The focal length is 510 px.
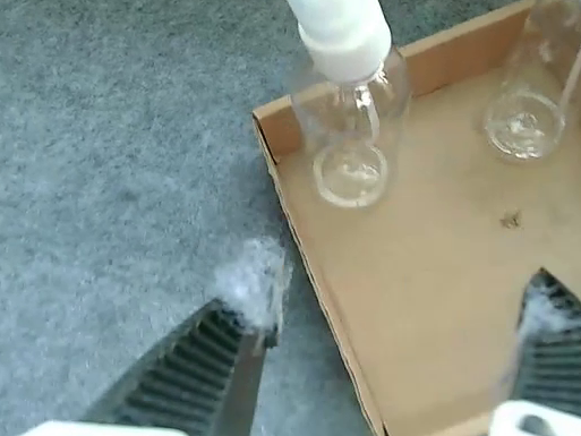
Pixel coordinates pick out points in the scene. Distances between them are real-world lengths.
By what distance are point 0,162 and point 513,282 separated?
0.268 metres

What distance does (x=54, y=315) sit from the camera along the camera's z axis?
25.3 centimetres

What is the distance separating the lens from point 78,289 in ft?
0.835

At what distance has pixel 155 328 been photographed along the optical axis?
0.243 meters

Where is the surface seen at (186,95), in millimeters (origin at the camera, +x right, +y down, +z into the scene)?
(-56, -66, 276)

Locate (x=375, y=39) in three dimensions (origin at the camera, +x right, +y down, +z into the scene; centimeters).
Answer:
(2.2, -4.7, 13.1)

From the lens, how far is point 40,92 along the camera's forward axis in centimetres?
29.2

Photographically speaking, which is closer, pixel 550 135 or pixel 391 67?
pixel 391 67

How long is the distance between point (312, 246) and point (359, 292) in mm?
30

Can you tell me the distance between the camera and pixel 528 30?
19.0cm

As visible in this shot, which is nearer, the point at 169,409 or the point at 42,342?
the point at 169,409

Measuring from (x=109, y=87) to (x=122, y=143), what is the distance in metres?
0.036

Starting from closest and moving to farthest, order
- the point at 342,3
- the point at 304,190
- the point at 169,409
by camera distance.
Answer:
the point at 169,409
the point at 342,3
the point at 304,190

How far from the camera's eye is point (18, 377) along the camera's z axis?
0.247 meters

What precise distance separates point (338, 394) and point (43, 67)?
241 millimetres

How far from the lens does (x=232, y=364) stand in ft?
0.326

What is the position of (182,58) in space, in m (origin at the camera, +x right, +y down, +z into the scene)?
(-0.060, -0.089, 0.283)

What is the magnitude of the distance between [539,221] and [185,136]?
0.583 feet

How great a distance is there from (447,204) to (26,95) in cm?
23.8

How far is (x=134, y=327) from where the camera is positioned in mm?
245

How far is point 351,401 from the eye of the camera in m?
0.221

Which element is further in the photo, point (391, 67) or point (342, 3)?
point (391, 67)

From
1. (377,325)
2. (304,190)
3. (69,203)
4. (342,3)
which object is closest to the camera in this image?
(342,3)
